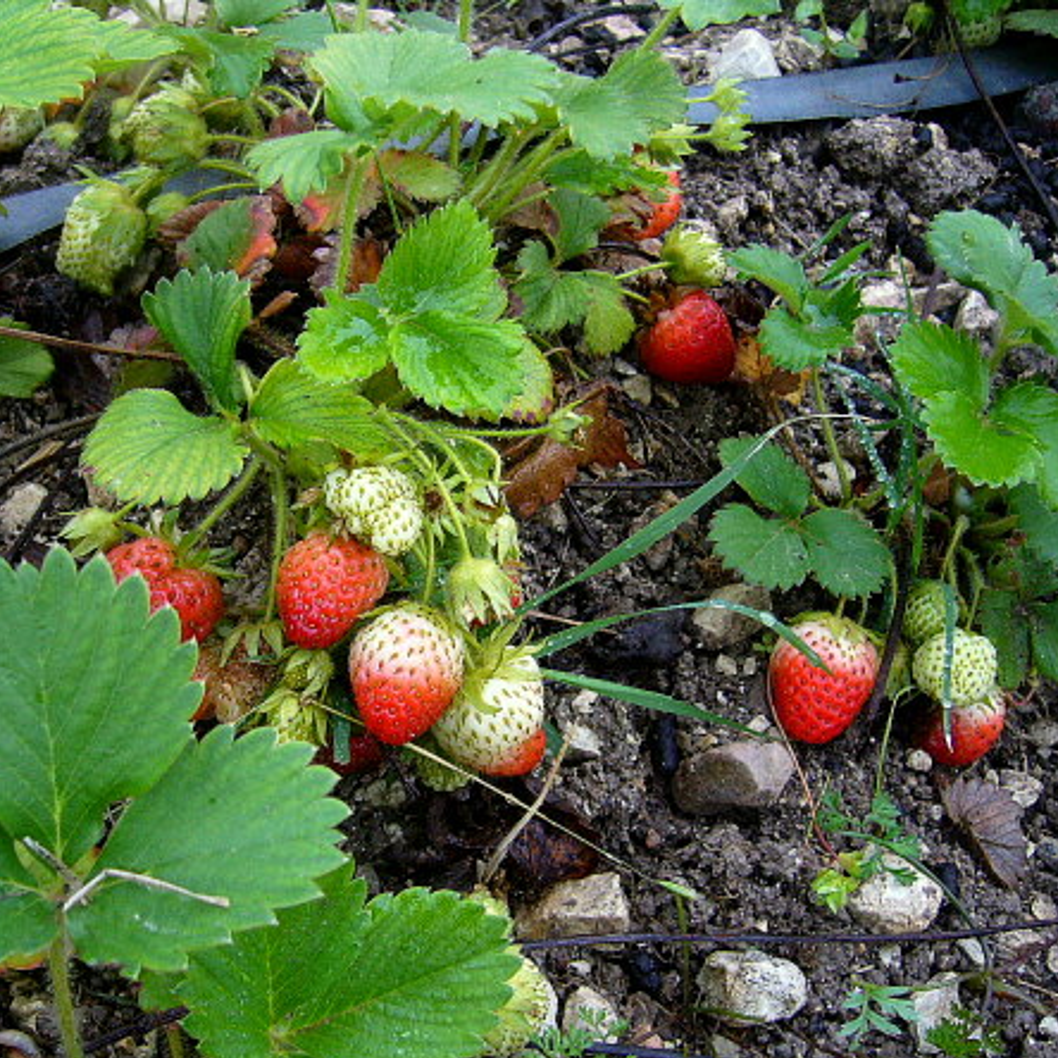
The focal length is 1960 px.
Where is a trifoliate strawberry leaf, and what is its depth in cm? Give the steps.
Position in the image: (356, 985)
Opposite edges: (189, 1004), (515, 966)
Size in pixels = √((515 - 189)² + (1004 - 966)²) = 328 px
Physical size ≈ 6.9 cm
Distance from the camera = focal length · physical size / size in pixels = 1960 · 6.9 / 328 = 41.2 cm
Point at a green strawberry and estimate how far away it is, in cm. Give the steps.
Position in the image: (101, 234)
Opposite edges: (82, 284), (120, 184)
Size in pixels = √((120 - 82)² + (284 - 184)²) = 107 px
Physical size ≈ 3.0 cm
Distance from the camera = focal length · physical size / size in pixels = 1960 · 3.0 / 107 = 55.0 cm
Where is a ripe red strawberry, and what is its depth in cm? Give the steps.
Position in the image: (406, 670)
Opposite edges: (384, 742), (422, 606)
Size in pixels = √((422 - 384)² + (742 - 606)²) = 141 px
Physical size ≈ 3.3 cm
Distance from the camera = focal length · physical size / size in pixels = 1960 · 3.3 / 141 = 45.9 cm
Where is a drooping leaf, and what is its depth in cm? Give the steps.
Position in the image: (163, 449)
Opposite edges: (86, 442), (244, 458)
Size in pixels = √((244 - 86)² + (458 - 442)²) = 159 px
Physical size ≈ 3.8 cm
Distance from the camera = focal length · physical size / size in pixels = 1960 · 3.8 / 159 = 46.8 cm
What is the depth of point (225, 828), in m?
0.39
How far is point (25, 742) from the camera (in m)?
0.39
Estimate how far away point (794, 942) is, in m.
0.49
